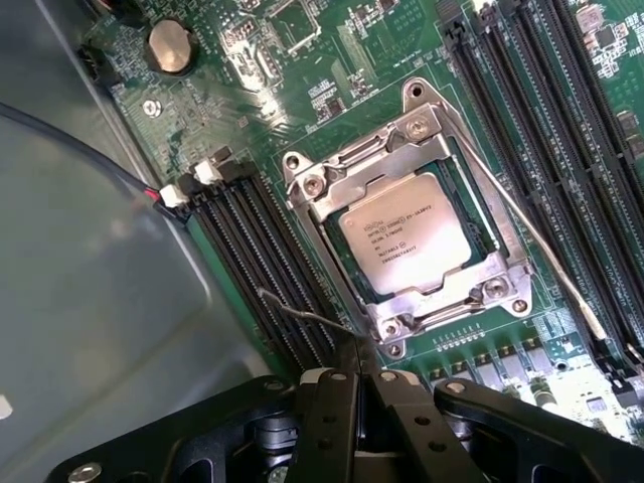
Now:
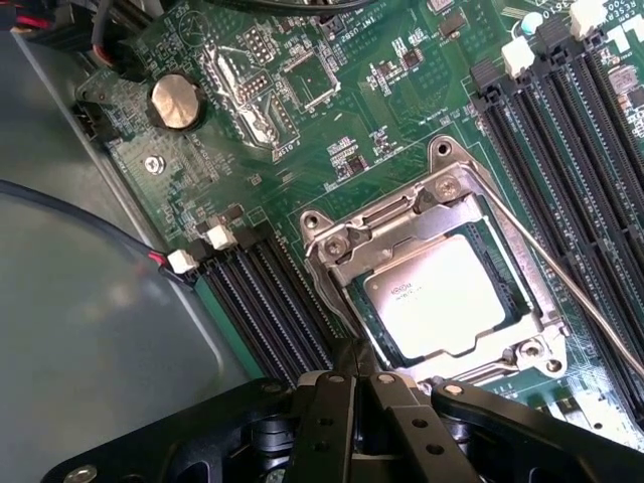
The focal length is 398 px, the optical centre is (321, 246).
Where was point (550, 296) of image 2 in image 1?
[517, 236]
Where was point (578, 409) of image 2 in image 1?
[540, 347]
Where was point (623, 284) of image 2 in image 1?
[587, 225]
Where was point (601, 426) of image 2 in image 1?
[564, 366]
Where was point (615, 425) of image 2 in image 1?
[577, 365]
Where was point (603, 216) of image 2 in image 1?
[568, 157]
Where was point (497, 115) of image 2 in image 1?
[466, 54]
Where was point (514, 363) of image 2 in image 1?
[481, 302]
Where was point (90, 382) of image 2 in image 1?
[81, 288]
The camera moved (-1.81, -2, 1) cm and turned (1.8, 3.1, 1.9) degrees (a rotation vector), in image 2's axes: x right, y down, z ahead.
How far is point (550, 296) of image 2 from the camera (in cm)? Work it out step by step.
Match in image 1: (517, 236)
Lens distortion: small
With the camera's turn undone = (517, 236) rotated by (-1.8, -3.1, -1.9) degrees = (491, 243)
Shift in x = 491 - 550 = -59 px
Pixels from centre = 491 - 321 = 170 px
Depth = (focal length · move right - pixels from centre · move ahead) / shift = (398 · (-1.81) - 170 · 1) / (-59) = (-720.38 - 170) / (-59) = -890.38 / (-59) = 15.1 cm
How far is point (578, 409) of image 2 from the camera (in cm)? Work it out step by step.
Match in image 1: (540, 347)
Lens distortion: small
With the camera's turn undone = (540, 347) rotated by (-1.8, -3.1, -1.9) degrees = (518, 351)
Shift in x = 518 - 578 = -60 px
Pixels from centre = 518 - 321 = 197 px
Depth = (focal length · move right - pixels from centre · move ahead) / shift = (398 · (-1.81) - 197 · 1) / (-60) = (-720.38 - 197) / (-60) = -917.38 / (-60) = 15.3 cm
